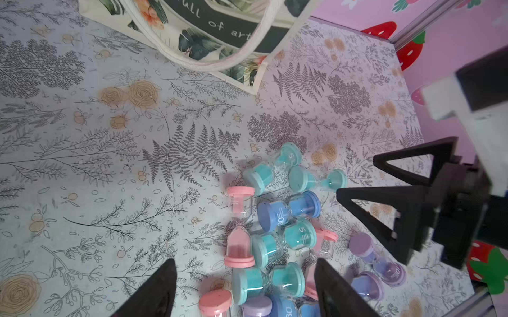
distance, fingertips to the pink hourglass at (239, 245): 16.1cm
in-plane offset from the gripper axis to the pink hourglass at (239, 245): 1.1cm left, 11.7cm down
